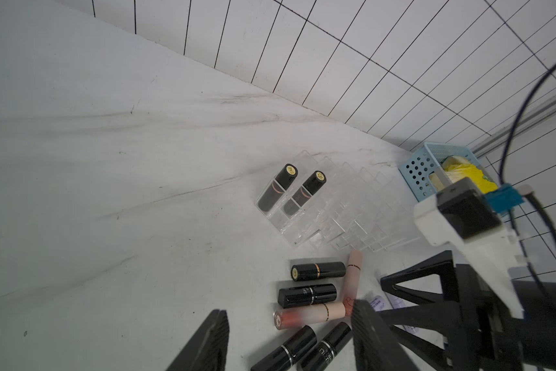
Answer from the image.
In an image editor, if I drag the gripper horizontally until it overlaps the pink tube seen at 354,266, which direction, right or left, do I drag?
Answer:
right
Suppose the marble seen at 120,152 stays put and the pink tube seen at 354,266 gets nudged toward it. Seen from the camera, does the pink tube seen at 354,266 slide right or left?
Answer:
left
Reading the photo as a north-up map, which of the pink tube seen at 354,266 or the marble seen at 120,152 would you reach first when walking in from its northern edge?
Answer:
the marble
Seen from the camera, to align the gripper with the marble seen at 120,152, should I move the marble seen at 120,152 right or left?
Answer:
right
